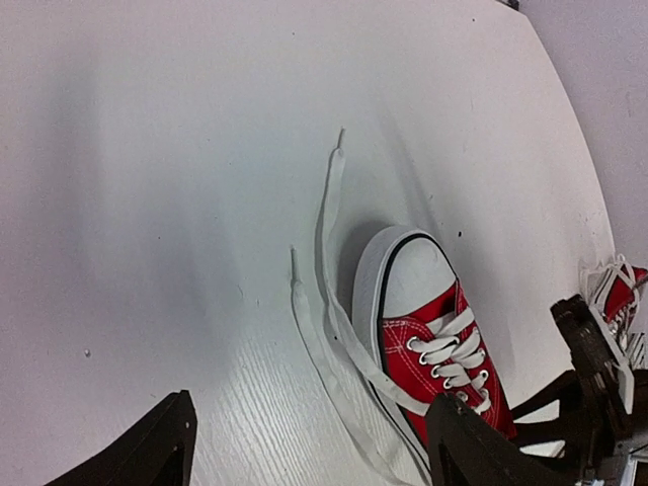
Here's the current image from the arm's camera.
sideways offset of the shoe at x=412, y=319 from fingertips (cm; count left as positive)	-6.0
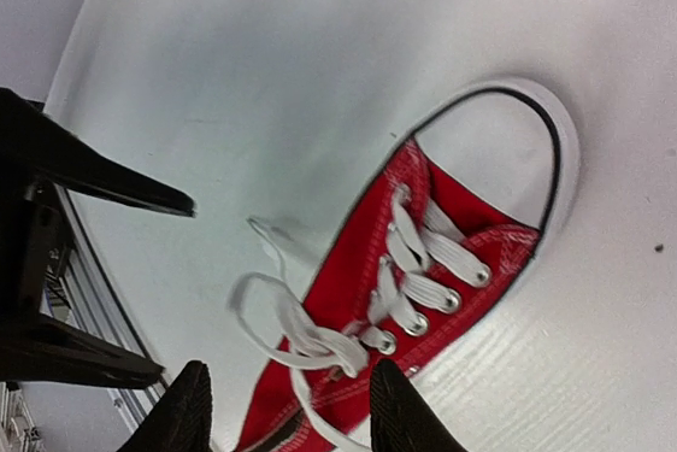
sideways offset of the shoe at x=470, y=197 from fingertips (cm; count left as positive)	-6.8
